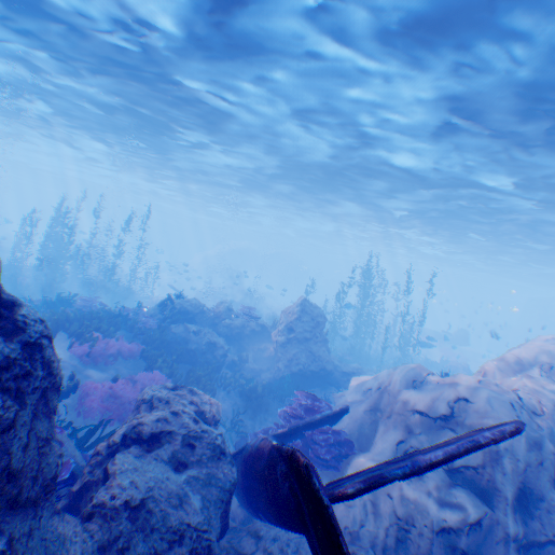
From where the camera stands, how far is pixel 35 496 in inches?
147

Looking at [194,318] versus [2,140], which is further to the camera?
[2,140]

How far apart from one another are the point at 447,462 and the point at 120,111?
22821 millimetres

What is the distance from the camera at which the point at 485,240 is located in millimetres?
30609

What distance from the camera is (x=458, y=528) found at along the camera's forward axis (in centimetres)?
603

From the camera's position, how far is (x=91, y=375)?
430 inches

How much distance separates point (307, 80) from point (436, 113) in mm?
5015

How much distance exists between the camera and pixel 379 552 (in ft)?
20.7

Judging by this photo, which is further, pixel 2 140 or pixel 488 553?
pixel 2 140

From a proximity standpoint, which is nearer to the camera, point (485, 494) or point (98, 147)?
point (485, 494)

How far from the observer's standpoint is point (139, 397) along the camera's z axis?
7726 mm

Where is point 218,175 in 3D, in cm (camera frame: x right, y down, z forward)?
(-510, -897, 2986)

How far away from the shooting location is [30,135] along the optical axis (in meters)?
31.6

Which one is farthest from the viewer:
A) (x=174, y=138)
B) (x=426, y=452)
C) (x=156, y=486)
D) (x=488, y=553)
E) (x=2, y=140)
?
(x=2, y=140)

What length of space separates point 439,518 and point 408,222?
27.7m

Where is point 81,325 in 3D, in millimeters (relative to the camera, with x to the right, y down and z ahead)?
(-7002, 1705, 12661)

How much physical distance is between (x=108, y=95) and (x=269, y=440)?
20080mm

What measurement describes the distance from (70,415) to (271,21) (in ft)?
40.5

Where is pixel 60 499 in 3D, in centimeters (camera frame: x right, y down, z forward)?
(-308, 316, 515)

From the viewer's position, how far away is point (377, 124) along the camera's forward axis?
14.4 meters

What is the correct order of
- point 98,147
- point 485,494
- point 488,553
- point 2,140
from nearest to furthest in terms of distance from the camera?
point 488,553, point 485,494, point 98,147, point 2,140

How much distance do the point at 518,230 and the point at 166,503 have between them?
94.1 feet

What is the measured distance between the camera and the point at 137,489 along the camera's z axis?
4632 millimetres
